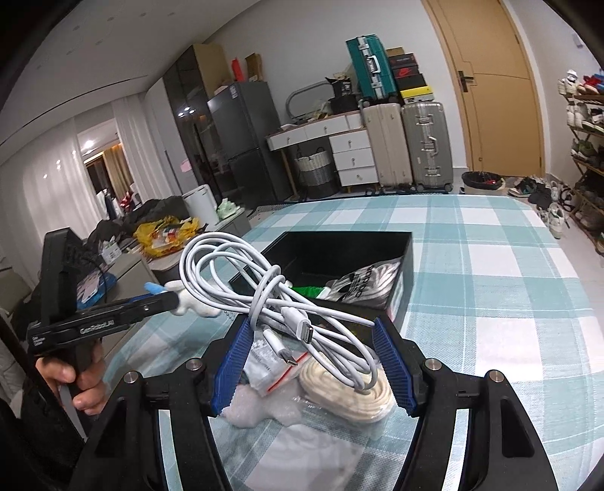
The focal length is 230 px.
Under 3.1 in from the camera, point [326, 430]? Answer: no
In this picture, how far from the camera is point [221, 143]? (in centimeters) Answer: 225.7 cm
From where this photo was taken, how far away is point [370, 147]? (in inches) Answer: 67.5 in
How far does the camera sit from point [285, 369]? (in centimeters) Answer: 19.1 cm
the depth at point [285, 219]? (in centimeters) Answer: 60.6 cm
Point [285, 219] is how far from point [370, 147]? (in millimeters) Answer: 1494 mm
